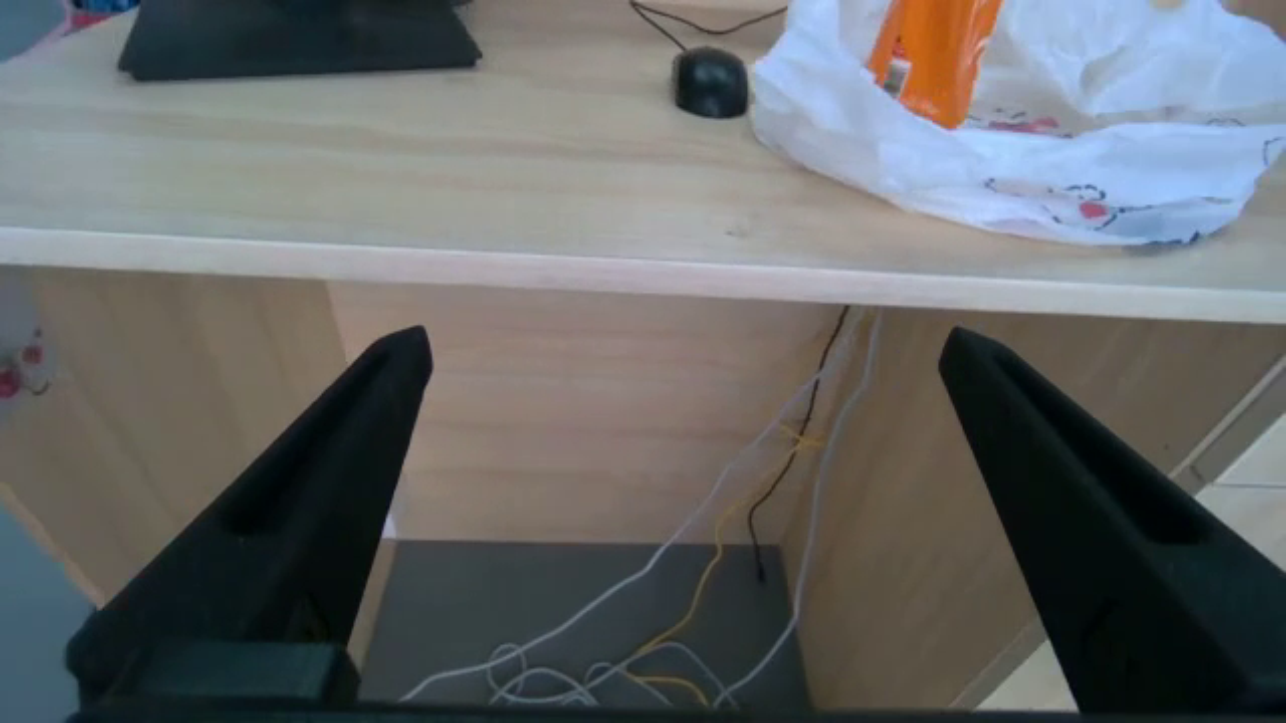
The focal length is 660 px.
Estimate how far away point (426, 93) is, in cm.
41.8
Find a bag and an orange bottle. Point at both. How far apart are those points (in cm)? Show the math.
Bag: at (1114, 147), depth ≈ 33.1 cm
Orange bottle: at (927, 57), depth ≈ 37.9 cm
Offset across the image ≈ 10.2 cm
Depth offset = 37.9 - 33.1 = 4.8 cm
Distance = √(offset across the image² + depth offset²) = √(10.2² + 4.8²) = 11.3 cm
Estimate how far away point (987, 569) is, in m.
0.646
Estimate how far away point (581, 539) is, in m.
1.247
